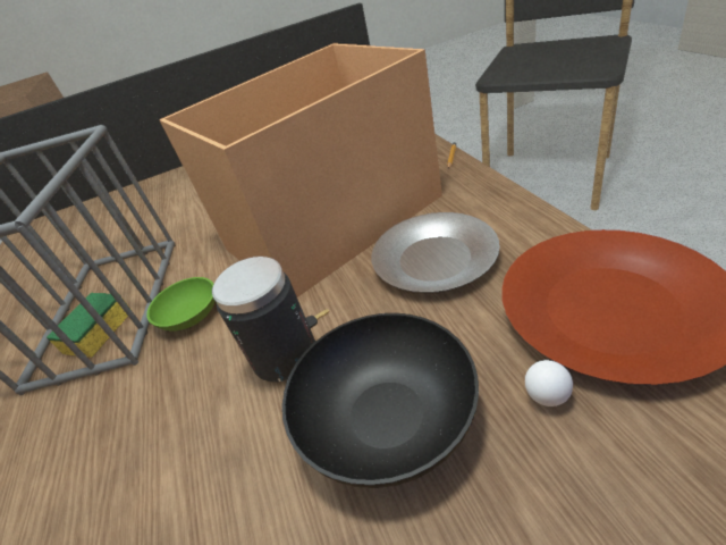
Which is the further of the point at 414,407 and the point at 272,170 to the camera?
the point at 272,170

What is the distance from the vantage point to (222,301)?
0.423 meters

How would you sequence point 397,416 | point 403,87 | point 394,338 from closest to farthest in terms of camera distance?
point 397,416
point 394,338
point 403,87

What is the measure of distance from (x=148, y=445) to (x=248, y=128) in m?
0.448

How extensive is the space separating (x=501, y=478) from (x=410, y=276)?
0.889 ft

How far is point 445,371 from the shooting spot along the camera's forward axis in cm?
43.6

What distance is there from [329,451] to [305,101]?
53.6cm

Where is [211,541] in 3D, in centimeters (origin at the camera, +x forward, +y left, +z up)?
(37.8, 12.9, -22.8)

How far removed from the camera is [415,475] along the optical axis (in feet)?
1.097

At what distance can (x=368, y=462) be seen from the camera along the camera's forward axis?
0.394 m

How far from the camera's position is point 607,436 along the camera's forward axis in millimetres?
374

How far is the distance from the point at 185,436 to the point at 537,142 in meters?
2.008

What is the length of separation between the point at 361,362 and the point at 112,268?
20.62 inches

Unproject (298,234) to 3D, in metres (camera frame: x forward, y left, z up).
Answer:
(0.559, 0.080, 0.048)

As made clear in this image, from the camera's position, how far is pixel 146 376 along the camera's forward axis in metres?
0.545

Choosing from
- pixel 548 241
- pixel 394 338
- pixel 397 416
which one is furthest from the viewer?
pixel 548 241

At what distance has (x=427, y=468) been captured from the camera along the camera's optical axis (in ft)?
1.096

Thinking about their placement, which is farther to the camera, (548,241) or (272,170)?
(548,241)

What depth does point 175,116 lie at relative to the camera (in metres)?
0.596

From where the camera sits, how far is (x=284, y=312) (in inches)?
17.40

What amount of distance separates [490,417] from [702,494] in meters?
0.159

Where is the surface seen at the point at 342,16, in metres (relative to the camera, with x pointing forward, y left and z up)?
(1.005, 0.047, 0.577)

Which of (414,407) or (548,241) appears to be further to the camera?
(548,241)
